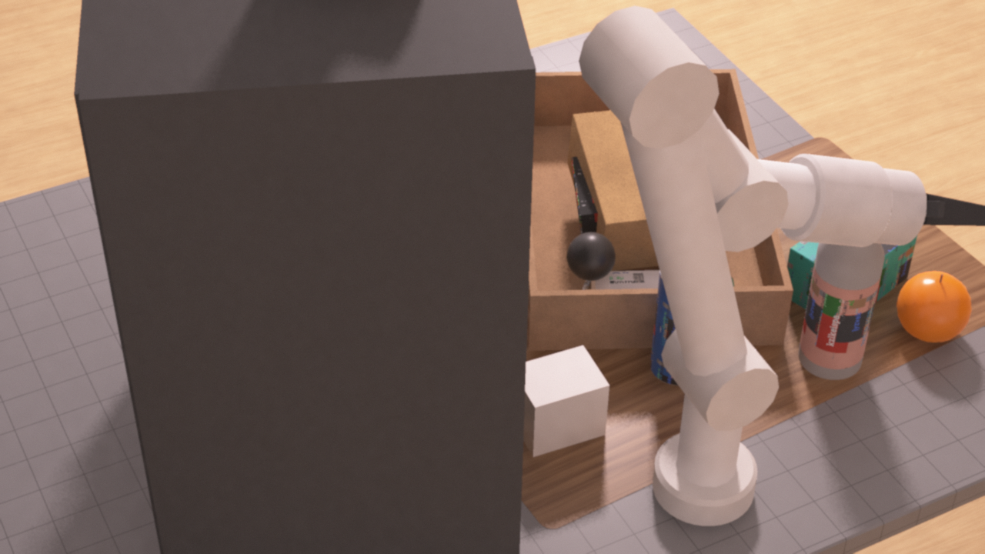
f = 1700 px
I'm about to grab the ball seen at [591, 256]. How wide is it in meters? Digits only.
0.05
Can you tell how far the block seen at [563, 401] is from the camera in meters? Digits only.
1.57
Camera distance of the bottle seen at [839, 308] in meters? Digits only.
1.63
